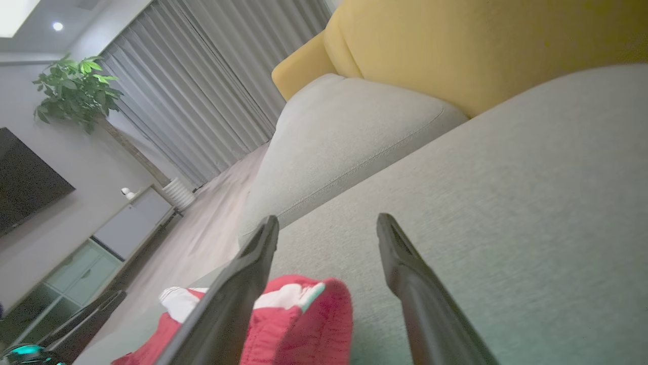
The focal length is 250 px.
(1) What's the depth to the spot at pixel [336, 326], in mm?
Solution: 150mm.
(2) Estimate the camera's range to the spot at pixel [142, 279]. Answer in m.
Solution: 1.945m.
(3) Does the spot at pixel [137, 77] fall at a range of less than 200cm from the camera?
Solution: Nope.
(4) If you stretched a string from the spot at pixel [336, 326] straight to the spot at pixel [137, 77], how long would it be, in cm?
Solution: 423.0cm.
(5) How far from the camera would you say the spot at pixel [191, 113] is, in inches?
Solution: 133.9in.
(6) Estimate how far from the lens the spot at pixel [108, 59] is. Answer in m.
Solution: 3.040m.
